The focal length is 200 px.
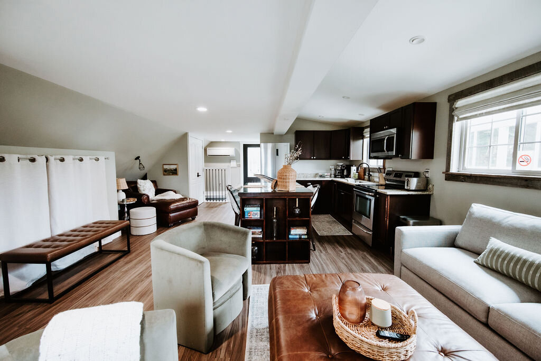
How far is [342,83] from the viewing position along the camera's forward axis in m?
2.81

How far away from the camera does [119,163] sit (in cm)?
447

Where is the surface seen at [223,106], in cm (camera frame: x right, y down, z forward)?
(-75, -118, 317)

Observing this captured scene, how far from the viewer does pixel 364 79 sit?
8.54 ft

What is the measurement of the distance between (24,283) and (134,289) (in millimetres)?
1145

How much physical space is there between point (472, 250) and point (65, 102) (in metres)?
4.69

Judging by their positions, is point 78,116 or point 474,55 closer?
point 474,55

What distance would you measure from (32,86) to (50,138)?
928 mm

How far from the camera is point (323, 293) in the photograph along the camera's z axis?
4.29 ft

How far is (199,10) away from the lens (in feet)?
4.07

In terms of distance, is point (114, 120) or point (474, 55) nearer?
point (474, 55)

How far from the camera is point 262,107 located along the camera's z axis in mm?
3227

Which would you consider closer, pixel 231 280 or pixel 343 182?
pixel 231 280

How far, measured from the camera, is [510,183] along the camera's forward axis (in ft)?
6.40

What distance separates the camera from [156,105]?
3.07 metres

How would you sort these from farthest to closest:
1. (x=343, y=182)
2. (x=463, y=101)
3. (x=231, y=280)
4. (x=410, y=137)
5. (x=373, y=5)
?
(x=343, y=182), (x=410, y=137), (x=463, y=101), (x=231, y=280), (x=373, y=5)

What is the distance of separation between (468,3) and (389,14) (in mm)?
464

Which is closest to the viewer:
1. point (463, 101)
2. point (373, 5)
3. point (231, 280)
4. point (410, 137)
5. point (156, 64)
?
point (373, 5)

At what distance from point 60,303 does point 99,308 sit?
1.98 m

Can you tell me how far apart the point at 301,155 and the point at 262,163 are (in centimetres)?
111

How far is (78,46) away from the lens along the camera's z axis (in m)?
1.56

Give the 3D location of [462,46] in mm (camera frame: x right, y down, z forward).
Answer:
(1693, -1186, 1759)

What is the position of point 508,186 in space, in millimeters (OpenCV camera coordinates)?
(2384, 63, 1993)
